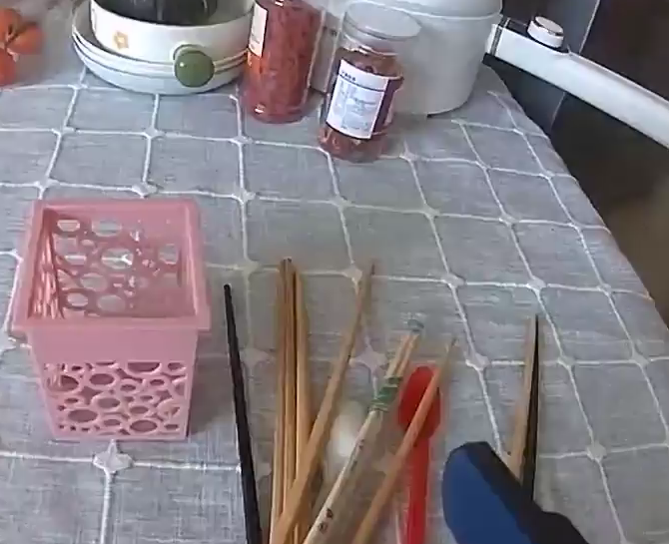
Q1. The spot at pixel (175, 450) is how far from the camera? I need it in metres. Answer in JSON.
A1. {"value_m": 0.290}

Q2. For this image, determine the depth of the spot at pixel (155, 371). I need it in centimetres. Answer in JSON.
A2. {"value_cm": 24.8}

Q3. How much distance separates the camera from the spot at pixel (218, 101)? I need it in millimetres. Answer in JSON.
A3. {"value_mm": 518}

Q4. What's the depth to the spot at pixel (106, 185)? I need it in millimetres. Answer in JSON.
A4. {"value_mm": 410}

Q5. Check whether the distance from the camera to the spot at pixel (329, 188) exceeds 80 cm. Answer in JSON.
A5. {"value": false}

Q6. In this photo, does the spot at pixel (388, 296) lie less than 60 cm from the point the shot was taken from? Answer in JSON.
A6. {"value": true}

